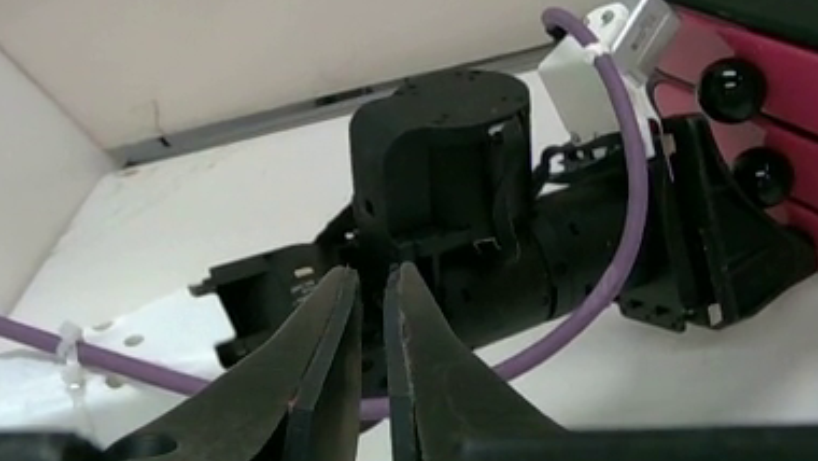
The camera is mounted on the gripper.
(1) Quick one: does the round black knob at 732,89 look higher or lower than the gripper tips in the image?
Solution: higher
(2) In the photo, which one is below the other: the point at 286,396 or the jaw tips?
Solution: the point at 286,396
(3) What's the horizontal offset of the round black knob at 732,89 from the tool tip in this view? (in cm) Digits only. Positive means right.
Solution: 14.8
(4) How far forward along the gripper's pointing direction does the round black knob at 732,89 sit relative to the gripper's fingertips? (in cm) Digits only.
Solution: 18.1
